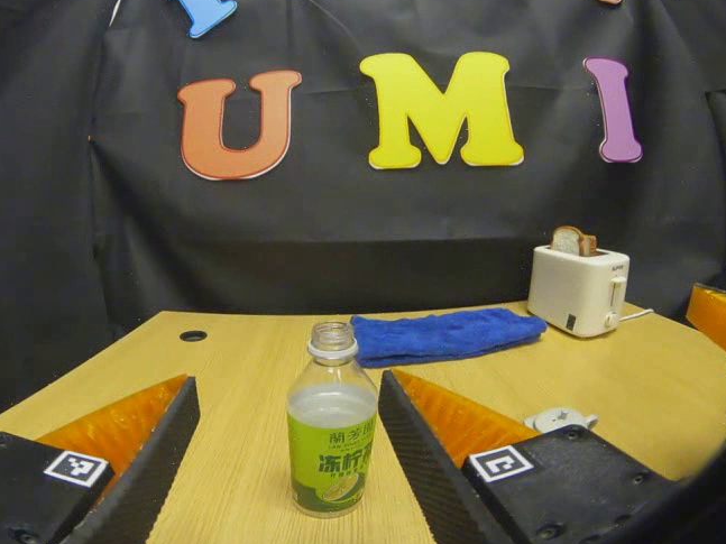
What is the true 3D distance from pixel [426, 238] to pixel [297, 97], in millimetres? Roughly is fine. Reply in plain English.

I'd say 432 millimetres.

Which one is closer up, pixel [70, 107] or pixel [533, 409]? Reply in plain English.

Should be pixel [533, 409].

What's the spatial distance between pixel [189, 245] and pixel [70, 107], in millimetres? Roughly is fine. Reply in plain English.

Roughly 486 millimetres.

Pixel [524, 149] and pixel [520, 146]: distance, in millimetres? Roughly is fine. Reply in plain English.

It's about 14 millimetres.

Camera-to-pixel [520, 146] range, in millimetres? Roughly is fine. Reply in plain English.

674 millimetres or so.

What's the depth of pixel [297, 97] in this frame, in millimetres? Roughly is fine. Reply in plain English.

About 659 millimetres from the camera.

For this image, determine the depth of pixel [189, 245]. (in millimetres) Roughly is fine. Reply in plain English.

That's 710 millimetres.

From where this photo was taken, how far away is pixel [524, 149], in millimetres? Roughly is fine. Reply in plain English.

I'd say 676 millimetres.

